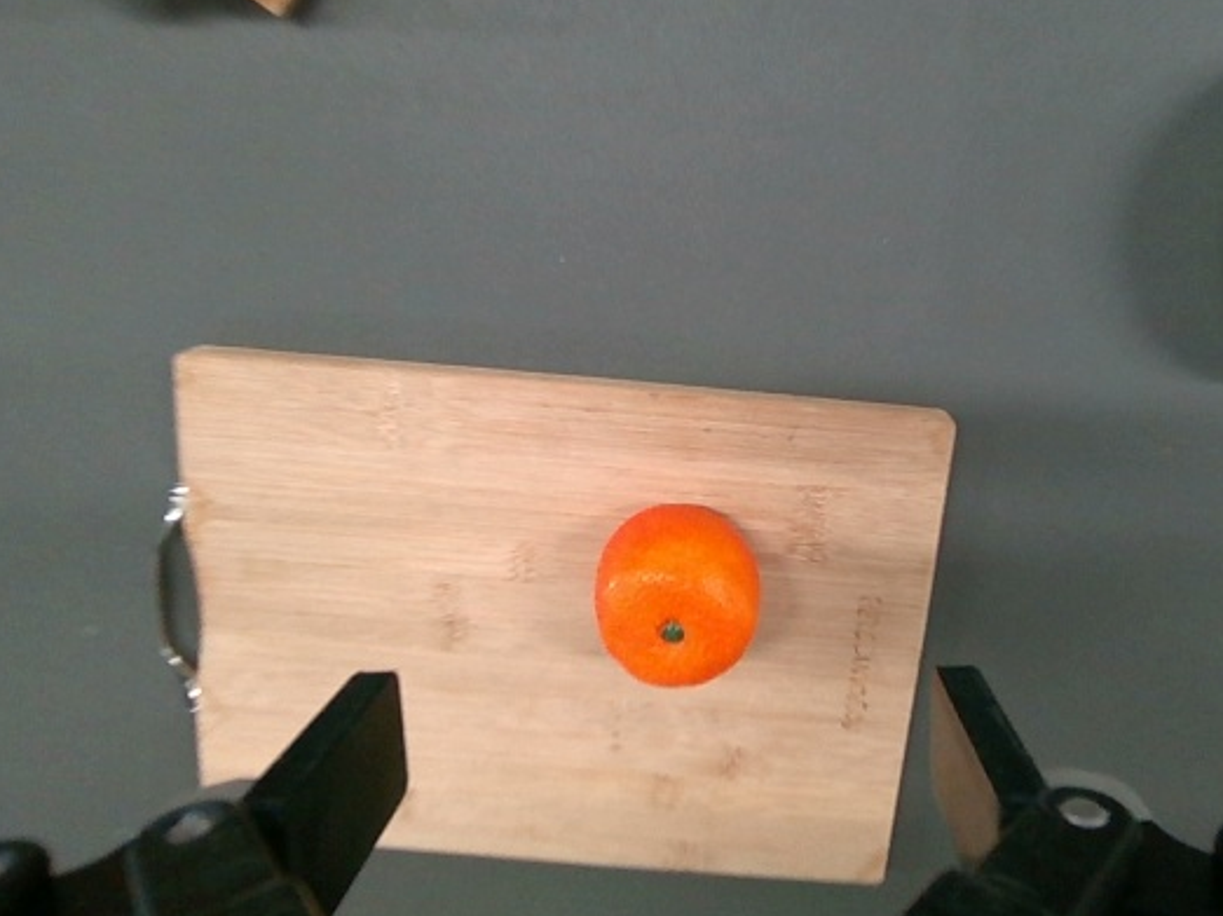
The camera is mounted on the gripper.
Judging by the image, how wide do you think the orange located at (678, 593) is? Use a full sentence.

A gripper closing on the orange located at (678, 593) needs an opening of about 66 mm.

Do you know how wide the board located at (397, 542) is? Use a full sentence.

The span of the board located at (397, 542) from edge to edge is 327 mm.

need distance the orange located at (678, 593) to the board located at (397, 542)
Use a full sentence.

distance from the orange located at (678, 593) to the board located at (397, 542) is roughly 138 mm

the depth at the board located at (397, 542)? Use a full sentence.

The board located at (397, 542) has a depth from the camera of 401 mm.

